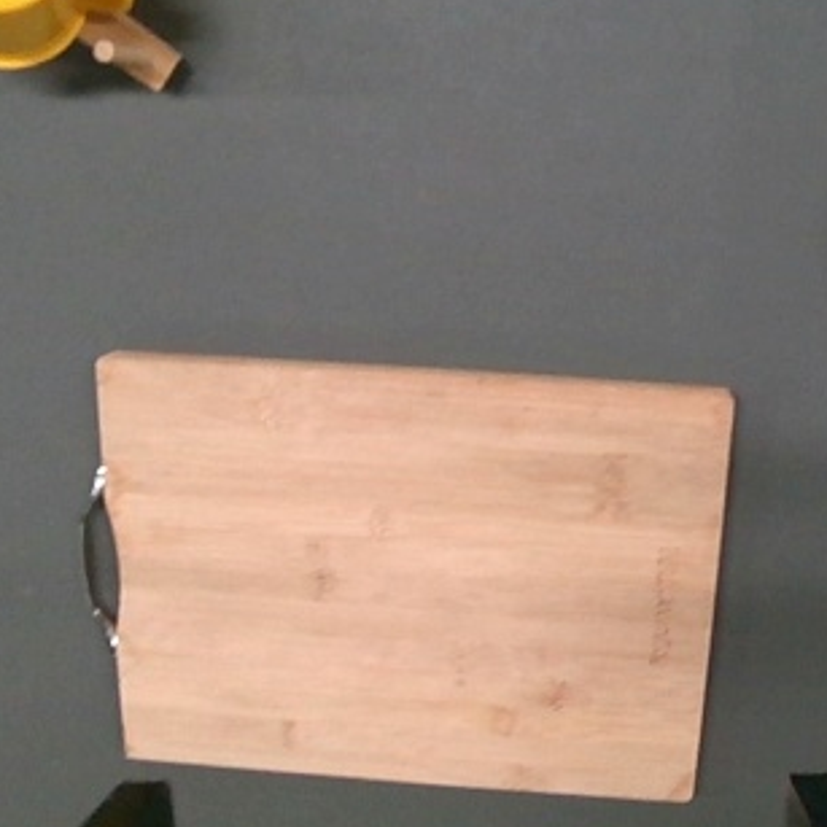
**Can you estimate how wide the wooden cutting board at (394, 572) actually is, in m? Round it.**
0.32 meters.

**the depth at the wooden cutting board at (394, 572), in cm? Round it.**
56 centimeters.

